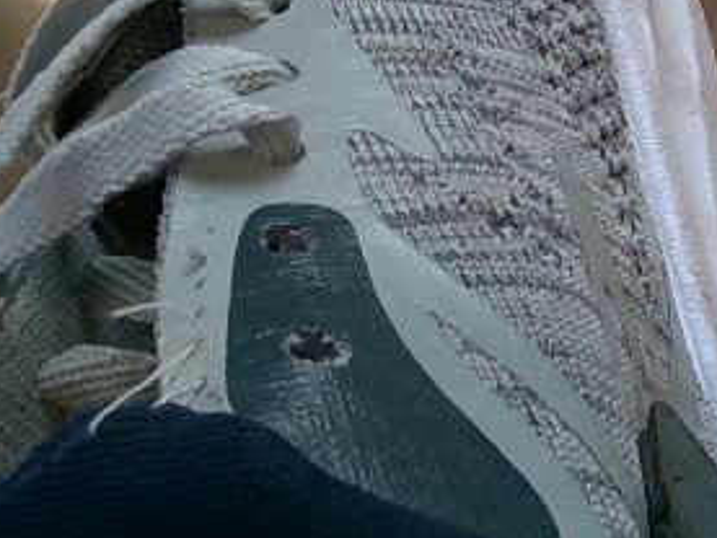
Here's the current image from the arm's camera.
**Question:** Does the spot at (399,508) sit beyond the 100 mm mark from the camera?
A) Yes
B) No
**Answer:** B)

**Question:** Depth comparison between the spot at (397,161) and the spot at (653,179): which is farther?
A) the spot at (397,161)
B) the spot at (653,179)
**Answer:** B)

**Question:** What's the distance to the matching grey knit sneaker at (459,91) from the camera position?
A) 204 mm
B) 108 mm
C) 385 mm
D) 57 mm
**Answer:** B)

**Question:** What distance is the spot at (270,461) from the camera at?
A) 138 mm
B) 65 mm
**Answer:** B)

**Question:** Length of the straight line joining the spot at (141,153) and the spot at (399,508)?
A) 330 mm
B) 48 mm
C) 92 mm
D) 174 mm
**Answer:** B)

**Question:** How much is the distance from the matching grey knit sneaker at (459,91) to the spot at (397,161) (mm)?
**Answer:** 15 mm.

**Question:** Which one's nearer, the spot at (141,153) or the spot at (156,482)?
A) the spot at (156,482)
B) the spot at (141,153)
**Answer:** A)

